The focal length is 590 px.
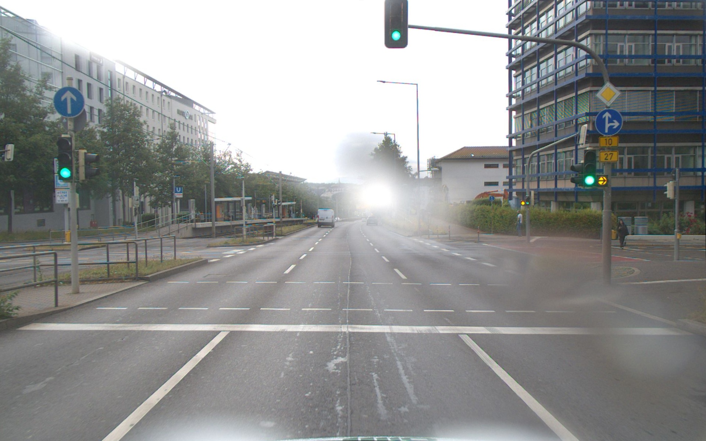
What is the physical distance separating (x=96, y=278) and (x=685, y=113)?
4155 centimetres

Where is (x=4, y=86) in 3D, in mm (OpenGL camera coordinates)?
(-29875, 10517, -50035)

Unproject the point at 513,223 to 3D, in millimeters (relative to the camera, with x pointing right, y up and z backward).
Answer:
(11531, -441, -44170)

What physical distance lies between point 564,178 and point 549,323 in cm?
4108

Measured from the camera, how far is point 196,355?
6.53 metres

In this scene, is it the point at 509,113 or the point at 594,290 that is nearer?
the point at 594,290

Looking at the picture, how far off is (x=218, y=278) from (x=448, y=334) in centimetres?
835

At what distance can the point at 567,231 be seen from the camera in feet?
129

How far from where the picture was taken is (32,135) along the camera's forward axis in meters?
51.5

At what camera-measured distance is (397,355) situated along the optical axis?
21.8 ft

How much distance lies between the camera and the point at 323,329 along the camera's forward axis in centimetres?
820

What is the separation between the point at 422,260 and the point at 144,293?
11651 millimetres

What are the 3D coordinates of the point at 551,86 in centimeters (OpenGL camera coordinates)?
(1604, 1036, -4945)

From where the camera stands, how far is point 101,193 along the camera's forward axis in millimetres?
70842

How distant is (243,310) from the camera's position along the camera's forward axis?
982 cm

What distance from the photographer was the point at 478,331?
322 inches

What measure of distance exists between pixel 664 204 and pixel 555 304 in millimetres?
44490

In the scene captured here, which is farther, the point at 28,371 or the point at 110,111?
the point at 110,111

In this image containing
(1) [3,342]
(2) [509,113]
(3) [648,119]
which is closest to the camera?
(1) [3,342]

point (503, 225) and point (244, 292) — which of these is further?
point (503, 225)

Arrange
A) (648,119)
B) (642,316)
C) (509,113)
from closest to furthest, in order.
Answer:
1. (642,316)
2. (648,119)
3. (509,113)

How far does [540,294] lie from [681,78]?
125ft

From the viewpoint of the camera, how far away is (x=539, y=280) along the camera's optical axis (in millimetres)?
14932
